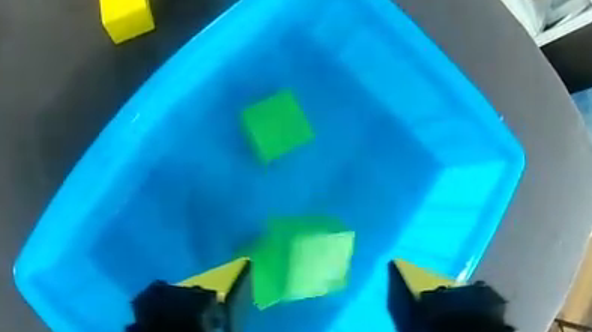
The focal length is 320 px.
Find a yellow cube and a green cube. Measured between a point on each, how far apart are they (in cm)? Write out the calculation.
Yellow cube: pixel (126, 8), depth: about 14.7 cm
Green cube: pixel (277, 125), depth: about 15.8 cm
Difference across the image: about 12.0 cm
Depth difference = 15.8 - 14.7 = 1.1 cm
Total distance = sqrt(difference across the image^2 + depth difference^2) = sqrt(12.0^2 + 1.1^2) = 12.1 cm
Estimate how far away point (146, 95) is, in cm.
10.6
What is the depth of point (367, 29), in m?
0.164
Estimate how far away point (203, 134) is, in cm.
17.4
